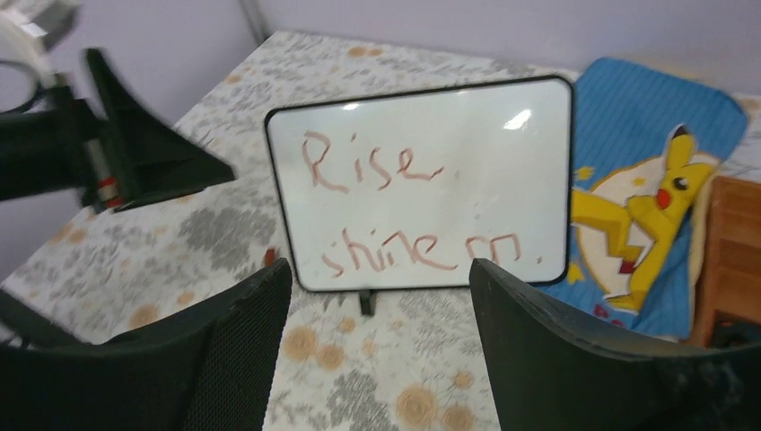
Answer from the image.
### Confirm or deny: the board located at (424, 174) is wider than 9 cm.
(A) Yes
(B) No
(A)

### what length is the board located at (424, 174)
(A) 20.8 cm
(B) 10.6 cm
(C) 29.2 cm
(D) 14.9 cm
(C)

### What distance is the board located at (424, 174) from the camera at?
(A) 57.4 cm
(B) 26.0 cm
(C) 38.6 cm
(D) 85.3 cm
(C)

